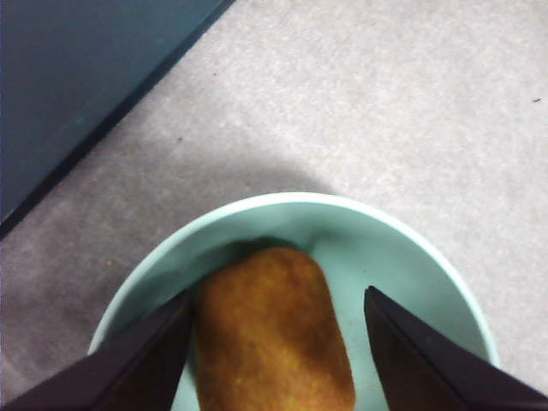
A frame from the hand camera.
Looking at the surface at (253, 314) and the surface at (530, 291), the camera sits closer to the surface at (253, 314).
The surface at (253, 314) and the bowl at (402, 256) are 2.1in apart.
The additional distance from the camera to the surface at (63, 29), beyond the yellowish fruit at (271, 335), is 2.2in.
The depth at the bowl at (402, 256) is 5.1in.
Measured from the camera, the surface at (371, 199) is 7.1in away.
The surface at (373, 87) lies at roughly 7.5in from the camera.
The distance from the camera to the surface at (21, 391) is 5.9in.
